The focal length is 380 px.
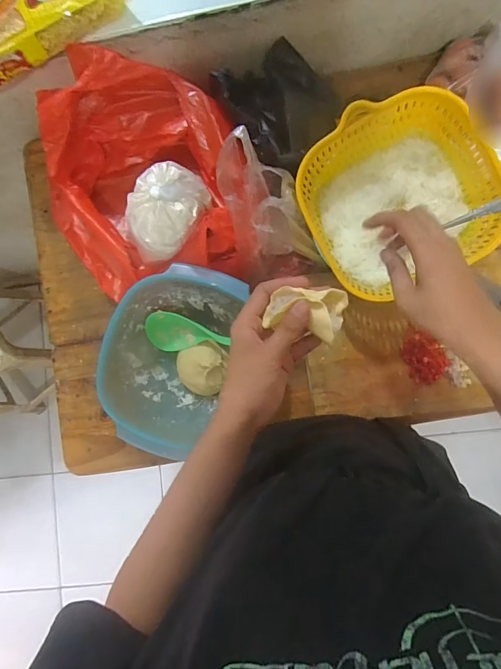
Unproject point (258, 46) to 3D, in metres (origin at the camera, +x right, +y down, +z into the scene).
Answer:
(0.012, -0.420, 0.561)

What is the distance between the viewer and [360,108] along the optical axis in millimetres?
467

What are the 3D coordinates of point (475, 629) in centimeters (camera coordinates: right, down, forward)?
(11.6, 15.3, 19.9)

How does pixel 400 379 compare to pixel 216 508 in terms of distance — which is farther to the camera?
pixel 400 379

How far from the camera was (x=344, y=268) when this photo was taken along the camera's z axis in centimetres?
53.0

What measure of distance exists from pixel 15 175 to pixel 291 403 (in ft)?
2.234

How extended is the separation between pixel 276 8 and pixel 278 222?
0.932 feet

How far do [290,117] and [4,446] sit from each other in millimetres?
1340

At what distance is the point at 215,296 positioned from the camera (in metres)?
0.561

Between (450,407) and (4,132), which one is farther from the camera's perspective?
(4,132)

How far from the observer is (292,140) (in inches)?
20.69

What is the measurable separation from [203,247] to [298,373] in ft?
0.799

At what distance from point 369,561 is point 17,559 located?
151.2 cm

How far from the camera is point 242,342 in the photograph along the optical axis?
341 millimetres

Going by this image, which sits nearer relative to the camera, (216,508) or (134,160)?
(216,508)

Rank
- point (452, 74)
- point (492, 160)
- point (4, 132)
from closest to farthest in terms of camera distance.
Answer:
point (492, 160) → point (452, 74) → point (4, 132)

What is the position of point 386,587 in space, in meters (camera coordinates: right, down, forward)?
(0.082, 0.151, 0.230)

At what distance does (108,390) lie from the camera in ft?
1.750

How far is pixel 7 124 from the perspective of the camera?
62.9cm

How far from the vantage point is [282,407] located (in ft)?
1.969

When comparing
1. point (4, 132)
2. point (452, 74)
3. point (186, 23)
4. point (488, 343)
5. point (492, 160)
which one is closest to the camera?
point (488, 343)

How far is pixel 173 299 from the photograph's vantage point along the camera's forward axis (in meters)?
0.575

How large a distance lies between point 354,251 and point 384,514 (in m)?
0.344
